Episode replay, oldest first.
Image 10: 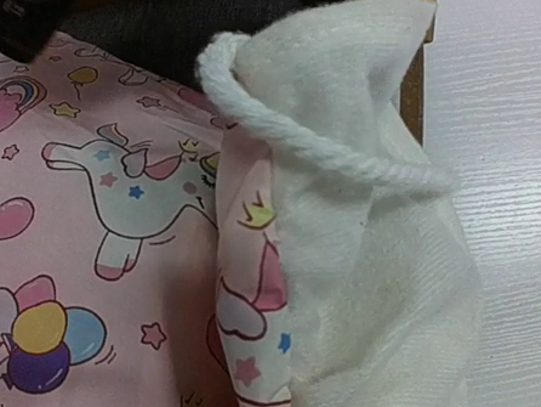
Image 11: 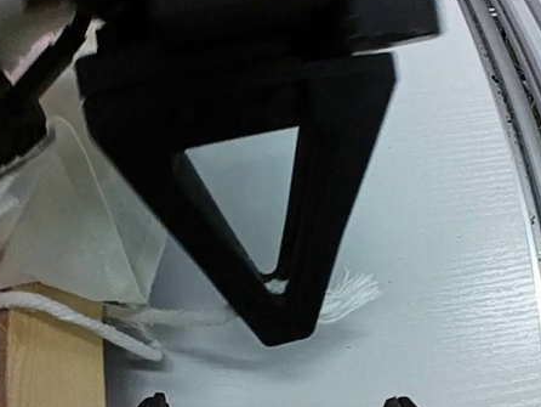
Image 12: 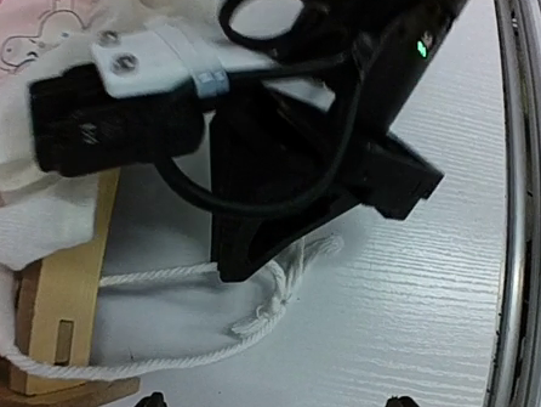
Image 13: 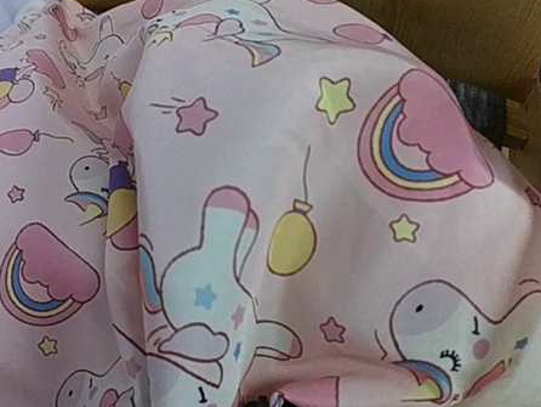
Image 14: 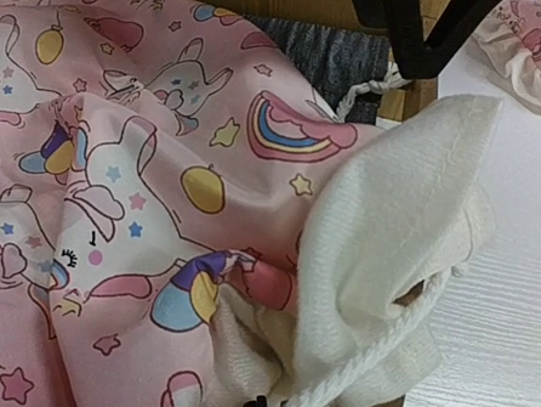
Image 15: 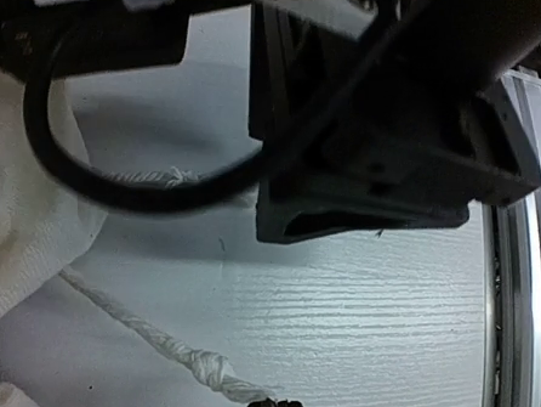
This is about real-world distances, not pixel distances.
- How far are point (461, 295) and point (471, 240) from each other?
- About 3.3 centimeters.
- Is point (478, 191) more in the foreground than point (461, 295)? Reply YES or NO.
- YES.
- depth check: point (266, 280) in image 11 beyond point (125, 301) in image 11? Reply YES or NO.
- NO.
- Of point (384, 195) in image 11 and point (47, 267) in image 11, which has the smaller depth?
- Point (47, 267) in image 11.
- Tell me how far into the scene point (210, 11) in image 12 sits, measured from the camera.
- About 19.5 centimeters.
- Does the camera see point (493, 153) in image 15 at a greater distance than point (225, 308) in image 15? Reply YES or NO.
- NO.
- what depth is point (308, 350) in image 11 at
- About 18.2 centimeters.
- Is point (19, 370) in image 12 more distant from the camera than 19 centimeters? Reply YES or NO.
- NO.
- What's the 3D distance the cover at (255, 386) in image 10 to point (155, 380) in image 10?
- About 3.3 centimeters.
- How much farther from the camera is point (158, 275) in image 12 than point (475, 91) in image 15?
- 15.6 centimeters.
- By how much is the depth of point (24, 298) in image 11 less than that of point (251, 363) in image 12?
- 9.8 centimeters.
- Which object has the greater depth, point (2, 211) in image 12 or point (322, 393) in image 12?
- Point (322, 393) in image 12.
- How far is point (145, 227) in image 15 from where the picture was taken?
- About 19.0 centimeters.
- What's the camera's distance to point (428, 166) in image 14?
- About 11.4 centimeters.
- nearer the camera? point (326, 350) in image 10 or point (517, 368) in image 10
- Point (326, 350) in image 10.
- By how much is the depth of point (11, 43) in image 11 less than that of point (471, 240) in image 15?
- 13.8 centimeters.
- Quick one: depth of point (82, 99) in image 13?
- About 16.8 centimeters.
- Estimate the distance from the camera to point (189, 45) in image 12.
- About 11.6 centimeters.
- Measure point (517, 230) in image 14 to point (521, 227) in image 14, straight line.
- About 0.5 centimeters.
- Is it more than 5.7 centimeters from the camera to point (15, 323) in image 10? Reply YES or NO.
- YES.
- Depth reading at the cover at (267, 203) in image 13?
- About 9.3 centimeters.
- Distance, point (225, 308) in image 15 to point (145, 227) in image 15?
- About 5.4 centimeters.
